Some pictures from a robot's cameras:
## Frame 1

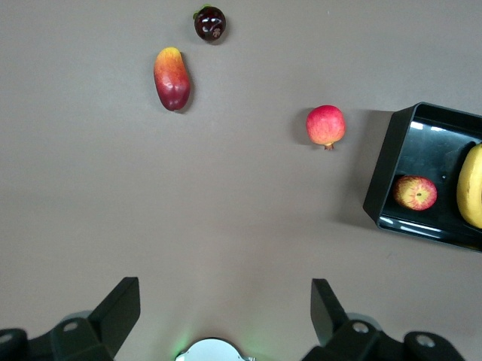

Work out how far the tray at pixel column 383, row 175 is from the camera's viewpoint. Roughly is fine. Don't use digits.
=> Fifty-eight centimetres.
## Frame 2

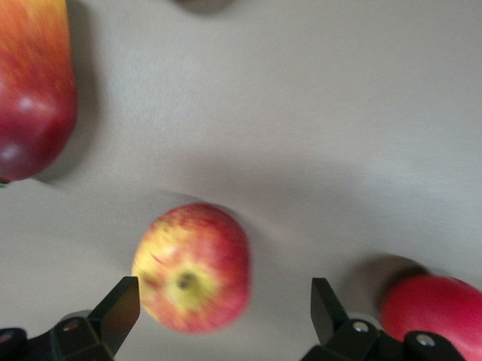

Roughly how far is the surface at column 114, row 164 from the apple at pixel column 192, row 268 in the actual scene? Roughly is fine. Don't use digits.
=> Ten centimetres.
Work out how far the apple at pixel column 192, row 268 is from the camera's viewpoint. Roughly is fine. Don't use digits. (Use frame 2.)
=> Fifteen centimetres.
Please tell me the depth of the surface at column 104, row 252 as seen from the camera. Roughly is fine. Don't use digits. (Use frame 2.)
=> Twenty-two centimetres.
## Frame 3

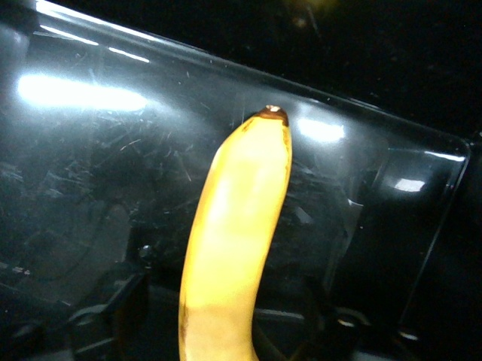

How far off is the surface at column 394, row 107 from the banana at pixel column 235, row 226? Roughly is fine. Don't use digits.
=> Ten centimetres.
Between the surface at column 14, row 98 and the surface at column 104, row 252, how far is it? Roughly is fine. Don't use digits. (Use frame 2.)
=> Twelve centimetres.
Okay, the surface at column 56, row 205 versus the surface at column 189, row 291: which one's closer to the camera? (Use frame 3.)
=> The surface at column 189, row 291.
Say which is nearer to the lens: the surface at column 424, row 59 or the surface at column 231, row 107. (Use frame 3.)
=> The surface at column 424, row 59.
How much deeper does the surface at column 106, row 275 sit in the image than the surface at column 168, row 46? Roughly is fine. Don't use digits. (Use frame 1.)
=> Ten centimetres.
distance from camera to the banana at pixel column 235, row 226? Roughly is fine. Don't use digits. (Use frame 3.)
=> Twelve centimetres.
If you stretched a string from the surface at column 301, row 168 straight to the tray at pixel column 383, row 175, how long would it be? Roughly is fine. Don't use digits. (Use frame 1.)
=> Seventeen centimetres.
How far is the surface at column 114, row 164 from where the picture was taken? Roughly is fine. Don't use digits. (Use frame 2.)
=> Twenty-one centimetres.
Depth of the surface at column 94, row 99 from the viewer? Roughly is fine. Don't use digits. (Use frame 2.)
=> Twenty centimetres.
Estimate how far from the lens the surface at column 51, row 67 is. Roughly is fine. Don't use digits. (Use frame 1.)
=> Sixty-two centimetres.
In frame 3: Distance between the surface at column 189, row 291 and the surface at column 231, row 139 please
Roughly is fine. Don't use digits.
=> Seven centimetres.
